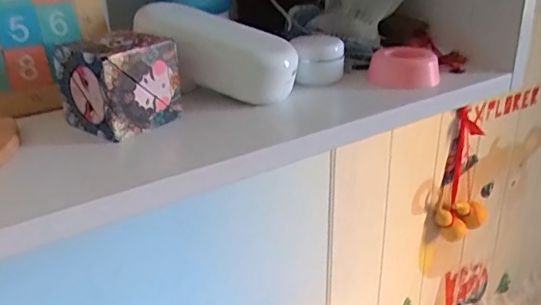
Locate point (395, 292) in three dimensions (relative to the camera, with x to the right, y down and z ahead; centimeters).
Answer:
(23.7, 26.7, 101.9)

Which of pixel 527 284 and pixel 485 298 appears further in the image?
pixel 527 284

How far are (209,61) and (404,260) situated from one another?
0.698 m

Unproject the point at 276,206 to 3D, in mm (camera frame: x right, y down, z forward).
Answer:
(9, 86, 861)

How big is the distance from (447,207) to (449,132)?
14.6 centimetres

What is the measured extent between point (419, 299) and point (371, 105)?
72.3 cm

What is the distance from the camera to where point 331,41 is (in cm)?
46.0

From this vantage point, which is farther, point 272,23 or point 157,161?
point 272,23

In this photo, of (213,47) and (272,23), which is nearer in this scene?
(213,47)

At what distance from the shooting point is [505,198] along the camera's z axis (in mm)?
1203

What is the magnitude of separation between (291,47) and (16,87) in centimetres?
21.6

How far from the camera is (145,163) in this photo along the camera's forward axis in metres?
0.386

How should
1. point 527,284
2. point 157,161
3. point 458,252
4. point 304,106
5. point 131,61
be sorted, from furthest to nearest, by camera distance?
point 527,284
point 458,252
point 304,106
point 157,161
point 131,61

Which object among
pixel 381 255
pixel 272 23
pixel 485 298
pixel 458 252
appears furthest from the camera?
pixel 485 298

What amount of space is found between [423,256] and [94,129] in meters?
0.791

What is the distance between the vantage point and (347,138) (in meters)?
0.383

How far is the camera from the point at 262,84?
41.1 centimetres

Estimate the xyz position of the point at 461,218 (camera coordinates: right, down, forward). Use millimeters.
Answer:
(357, 122, 1000)

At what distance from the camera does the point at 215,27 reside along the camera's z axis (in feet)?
1.415

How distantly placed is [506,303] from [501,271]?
0.570 ft

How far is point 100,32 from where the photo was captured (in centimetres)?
44.5

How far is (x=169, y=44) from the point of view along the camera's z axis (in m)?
0.383

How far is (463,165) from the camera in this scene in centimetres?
100.5
